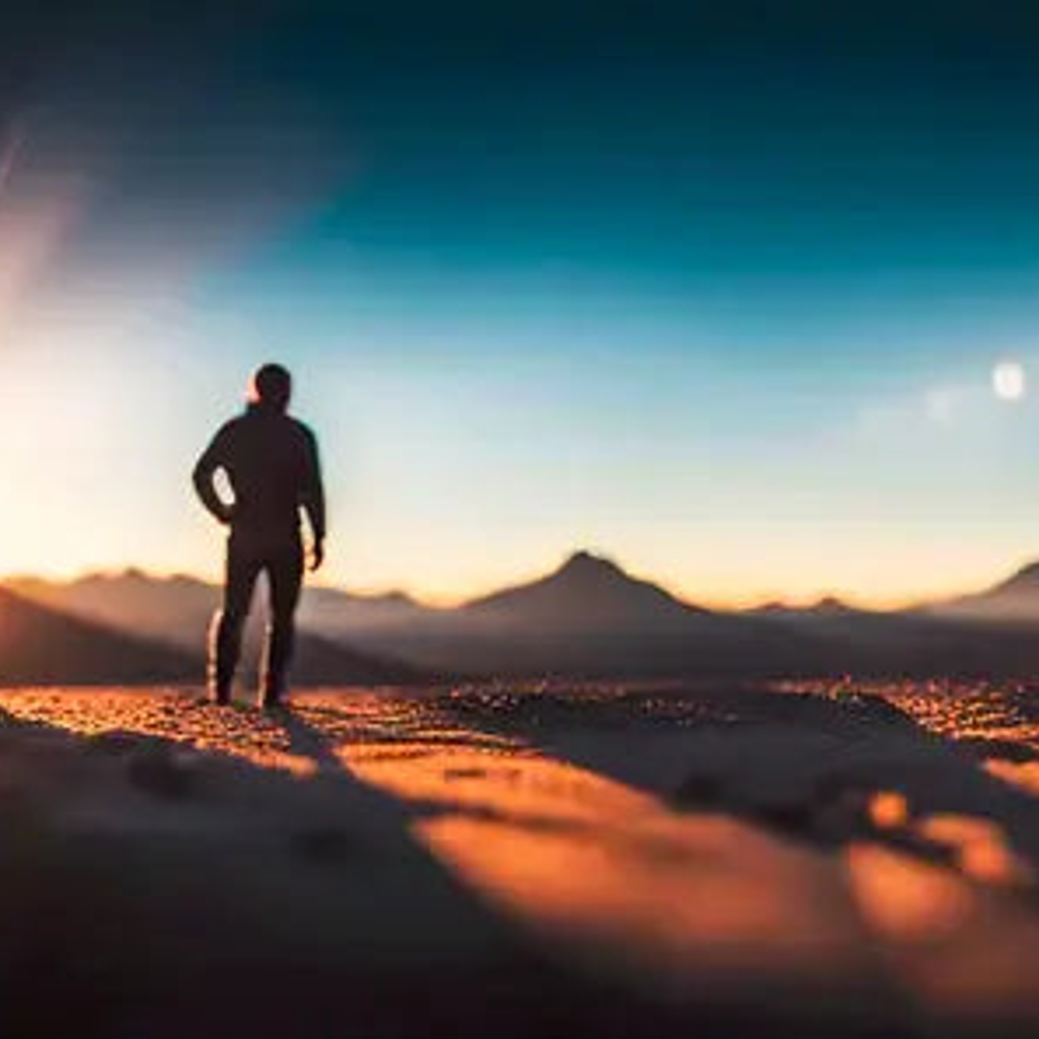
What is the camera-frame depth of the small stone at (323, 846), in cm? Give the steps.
Edge pixels: (292, 842), (355, 845)
Actual size across the view ≈ 19.1 cm
Apparent size = √((355 - 292)² + (845 - 842)²) = 63 px
Focal length ≈ 1530 px
Distance = focal length · actual size / apparent size = 1530 · 19.1 / 63 = 463.9 cm
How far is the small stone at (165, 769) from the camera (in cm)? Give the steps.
Edge pixels: (125, 772), (194, 772)
Actual size across the view ≈ 26.8 cm
Apparent size = 194 - 125 = 69 px
Distance = focal length · actual size / apparent size = 1530 · 26.8 / 69 = 594.3 cm
